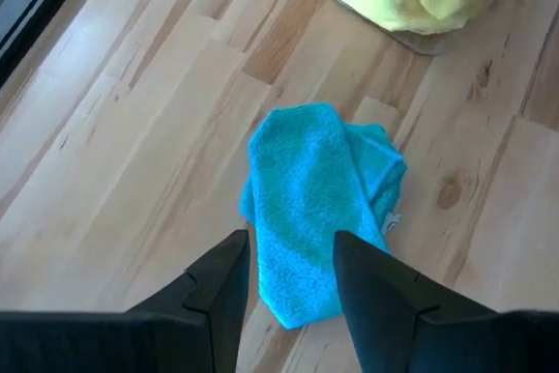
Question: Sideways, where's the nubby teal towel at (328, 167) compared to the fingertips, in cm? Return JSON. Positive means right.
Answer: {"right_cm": 4.5}

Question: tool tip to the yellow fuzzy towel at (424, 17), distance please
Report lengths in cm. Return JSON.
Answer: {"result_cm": 30.9}

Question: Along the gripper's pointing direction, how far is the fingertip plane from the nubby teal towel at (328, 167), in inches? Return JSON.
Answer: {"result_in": 7.4}

